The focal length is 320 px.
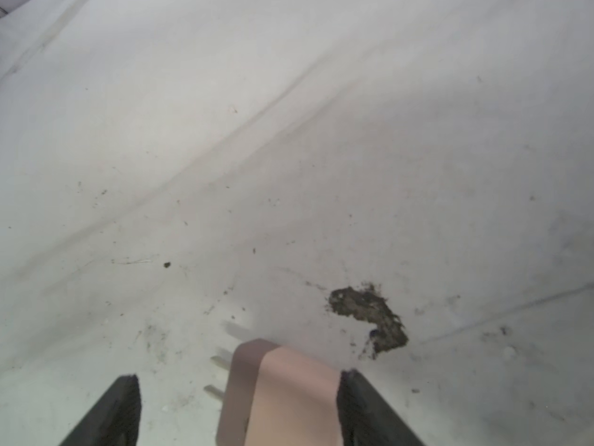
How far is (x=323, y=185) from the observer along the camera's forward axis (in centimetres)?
15.9

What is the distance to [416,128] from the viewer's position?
0.15 m

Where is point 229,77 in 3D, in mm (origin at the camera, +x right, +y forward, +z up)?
(-43, 190, 85)

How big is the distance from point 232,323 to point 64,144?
22.5 centimetres

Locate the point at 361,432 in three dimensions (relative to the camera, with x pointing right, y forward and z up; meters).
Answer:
(0.013, 0.077, -0.043)

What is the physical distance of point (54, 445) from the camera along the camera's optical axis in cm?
19.9

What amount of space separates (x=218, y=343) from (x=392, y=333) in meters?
0.09

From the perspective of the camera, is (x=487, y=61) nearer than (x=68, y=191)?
Yes

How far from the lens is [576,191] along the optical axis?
0.13 meters

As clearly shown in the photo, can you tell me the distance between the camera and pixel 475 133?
0.14 meters

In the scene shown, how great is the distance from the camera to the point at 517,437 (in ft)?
0.40

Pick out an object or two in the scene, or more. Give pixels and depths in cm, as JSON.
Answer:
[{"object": "pink plug", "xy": [283, 416], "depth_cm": 12.2}]

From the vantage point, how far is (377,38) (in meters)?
0.16

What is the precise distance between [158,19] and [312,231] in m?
0.20

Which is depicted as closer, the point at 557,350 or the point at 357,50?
the point at 557,350

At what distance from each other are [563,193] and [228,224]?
13.6 cm

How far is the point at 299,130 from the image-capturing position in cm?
16.8

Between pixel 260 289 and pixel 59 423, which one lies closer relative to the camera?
pixel 260 289
